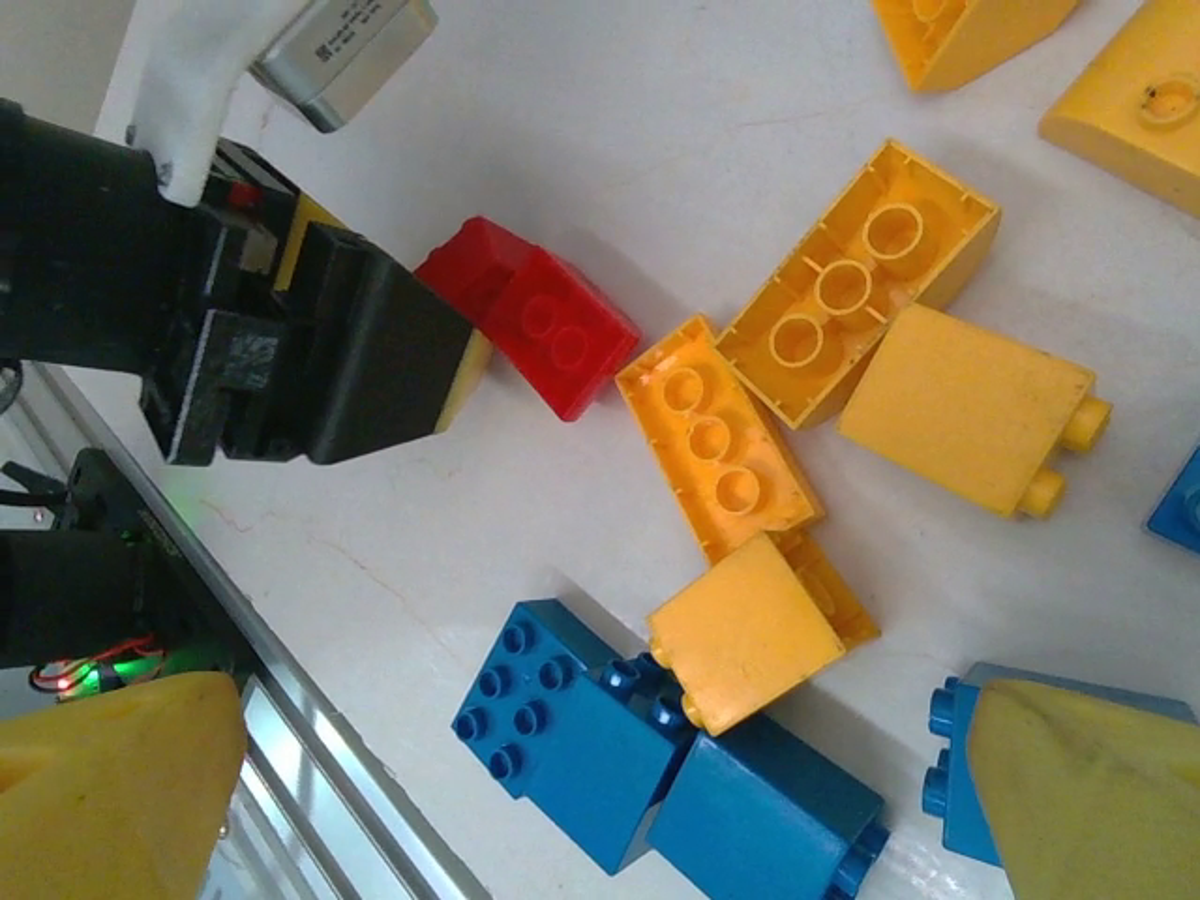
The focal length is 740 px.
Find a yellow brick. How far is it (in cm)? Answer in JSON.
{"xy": [957, 402], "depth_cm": 14.7}
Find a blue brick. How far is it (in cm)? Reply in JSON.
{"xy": [760, 820], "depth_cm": 16.1}
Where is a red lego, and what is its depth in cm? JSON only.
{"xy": [552, 323], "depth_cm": 21.8}
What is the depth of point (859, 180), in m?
0.171
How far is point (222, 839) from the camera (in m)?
0.312
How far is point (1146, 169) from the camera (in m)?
0.150
